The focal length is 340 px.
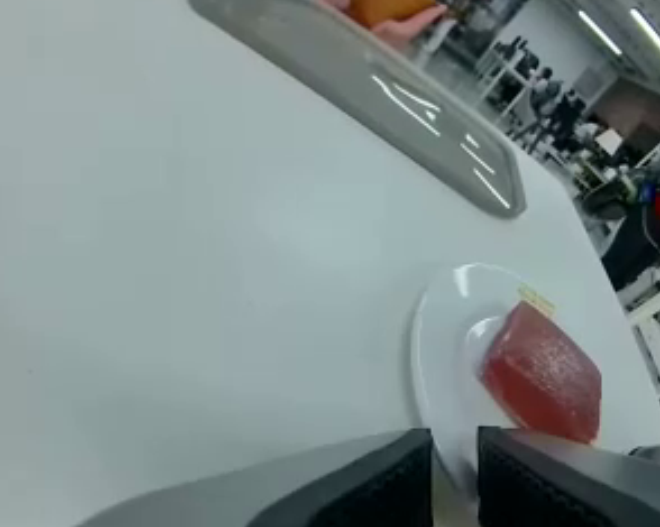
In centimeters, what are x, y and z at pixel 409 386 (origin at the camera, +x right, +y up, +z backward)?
(2.8, -4.7, -12.2)

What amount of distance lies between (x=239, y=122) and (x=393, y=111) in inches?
6.09

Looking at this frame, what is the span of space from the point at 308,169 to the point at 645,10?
18.951 feet

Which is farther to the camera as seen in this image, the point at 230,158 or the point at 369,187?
the point at 369,187

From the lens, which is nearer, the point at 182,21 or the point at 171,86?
the point at 171,86

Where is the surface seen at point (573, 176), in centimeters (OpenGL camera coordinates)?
(251.3, 96.3, -288.7)

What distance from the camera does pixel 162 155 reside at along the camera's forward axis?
0.145m

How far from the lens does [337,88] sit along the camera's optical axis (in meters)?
0.254

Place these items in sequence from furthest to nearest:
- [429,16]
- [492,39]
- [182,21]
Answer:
1. [492,39]
2. [429,16]
3. [182,21]

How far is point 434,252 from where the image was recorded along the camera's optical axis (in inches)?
7.13

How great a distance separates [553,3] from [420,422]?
6.453m

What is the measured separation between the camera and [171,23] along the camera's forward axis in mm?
219

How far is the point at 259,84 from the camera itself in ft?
0.709

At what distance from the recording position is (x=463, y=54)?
491.6 centimetres

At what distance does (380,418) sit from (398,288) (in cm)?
6.2

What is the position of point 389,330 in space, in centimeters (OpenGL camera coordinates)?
(2.3, -2.7, -13.6)

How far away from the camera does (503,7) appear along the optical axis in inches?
167.49

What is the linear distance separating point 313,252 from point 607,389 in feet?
0.682

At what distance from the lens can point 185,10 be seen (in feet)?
0.790

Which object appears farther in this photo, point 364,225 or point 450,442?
point 364,225

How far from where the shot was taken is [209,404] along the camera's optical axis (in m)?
0.096

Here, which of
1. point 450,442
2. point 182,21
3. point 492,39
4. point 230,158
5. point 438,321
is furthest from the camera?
point 492,39

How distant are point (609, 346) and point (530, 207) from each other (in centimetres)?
17.0
